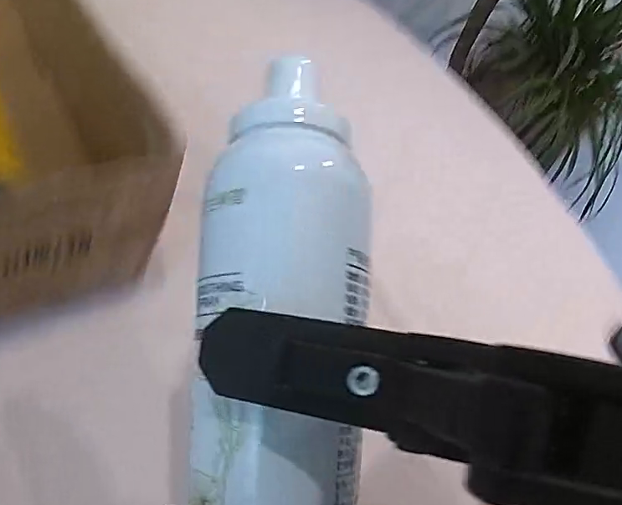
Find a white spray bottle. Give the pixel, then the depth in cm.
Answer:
(281, 226), 10.9 cm

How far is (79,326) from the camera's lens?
0.784ft

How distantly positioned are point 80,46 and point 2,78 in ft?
0.268

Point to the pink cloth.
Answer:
[475, 209]

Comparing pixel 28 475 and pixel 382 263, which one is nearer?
pixel 28 475

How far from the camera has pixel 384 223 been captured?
40.7 cm

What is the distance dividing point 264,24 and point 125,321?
43.0 cm

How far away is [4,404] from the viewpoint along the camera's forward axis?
197mm

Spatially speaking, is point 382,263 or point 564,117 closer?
point 382,263

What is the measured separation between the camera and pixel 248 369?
0.300 feet

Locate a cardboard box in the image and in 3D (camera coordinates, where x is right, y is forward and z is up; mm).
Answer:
(66, 244), at (-106, 208, 8)

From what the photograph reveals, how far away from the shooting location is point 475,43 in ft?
4.135

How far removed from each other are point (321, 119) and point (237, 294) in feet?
0.152

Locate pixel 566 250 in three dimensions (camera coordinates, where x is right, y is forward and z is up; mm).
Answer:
(304, 565, 17)

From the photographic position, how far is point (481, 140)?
62.7 centimetres

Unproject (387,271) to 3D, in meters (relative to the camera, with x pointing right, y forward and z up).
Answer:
(0.055, 0.373, -0.013)

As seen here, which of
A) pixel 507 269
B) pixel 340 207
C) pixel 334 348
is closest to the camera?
pixel 334 348

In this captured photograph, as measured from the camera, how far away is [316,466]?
0.341ft

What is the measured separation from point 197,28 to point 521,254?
0.394 metres

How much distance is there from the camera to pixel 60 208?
18.9 centimetres
